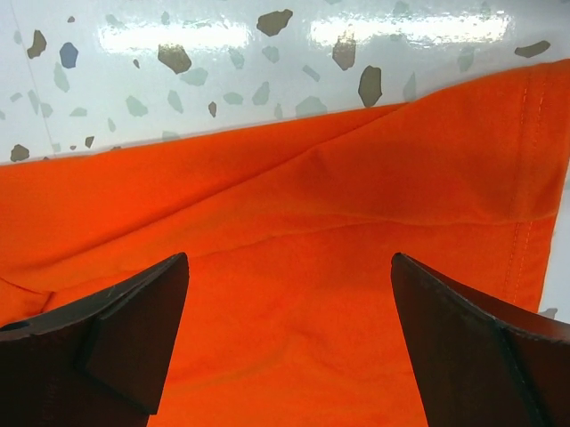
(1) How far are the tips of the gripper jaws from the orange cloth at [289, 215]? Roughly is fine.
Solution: 3 inches
